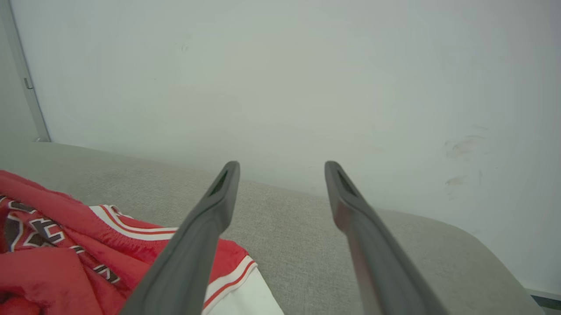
I'm trying to tell which is farther from the camera, point column 221, row 67 or point column 400, row 219.
Point column 221, row 67

Please verify whether the lens is less than 44 inches from point column 241, row 64.
Yes

Point column 458, row 96 — depth?
~18.8 inches

What is the depth value of point column 214, row 64?
~22.4 inches

How far into the scene is point column 338, row 124, counting from the camera?
~21.8 inches

